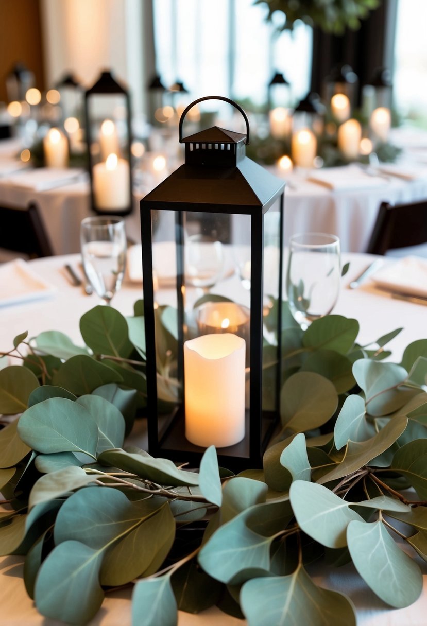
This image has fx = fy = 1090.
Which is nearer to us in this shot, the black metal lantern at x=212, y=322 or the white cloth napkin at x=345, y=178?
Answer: Between the white cloth napkin at x=345, y=178 and the black metal lantern at x=212, y=322, the nearer to the camera turns out to be the black metal lantern.
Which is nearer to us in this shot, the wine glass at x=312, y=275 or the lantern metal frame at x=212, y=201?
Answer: Between the lantern metal frame at x=212, y=201 and the wine glass at x=312, y=275, the nearer to the camera turns out to be the lantern metal frame.
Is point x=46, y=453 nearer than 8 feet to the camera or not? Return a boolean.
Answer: true
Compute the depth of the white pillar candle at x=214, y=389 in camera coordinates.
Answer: Measured from the camera, the white pillar candle at x=214, y=389 is 4.1 feet away.
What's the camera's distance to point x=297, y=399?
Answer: Point x=297, y=399 lies at roughly 4.2 feet from the camera.
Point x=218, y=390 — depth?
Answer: Looking through the camera, point x=218, y=390 is about 4.1 feet away.
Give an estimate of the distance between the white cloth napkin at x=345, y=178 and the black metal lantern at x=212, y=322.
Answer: A straight line from the white cloth napkin at x=345, y=178 to the black metal lantern at x=212, y=322 would be 6.2 feet long.
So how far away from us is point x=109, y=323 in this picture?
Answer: The distance from the camera to point x=109, y=323 comes out to 4.5 feet.
